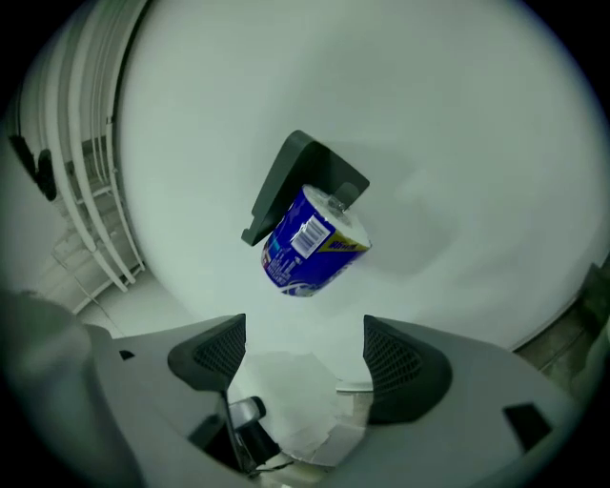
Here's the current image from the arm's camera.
I need to know: is pixel (343, 337) over 320 millimeters from the camera?
yes
Depth to pixel (281, 122), please. Measure in millimetres. No need to be exact.
192 millimeters
Pixel (354, 125) further away than pixel (266, 162)?
no
What's the distance between pixel (266, 162) and pixel (354, 125)? Measure in millimetres. No need to be exact.
158 millimeters
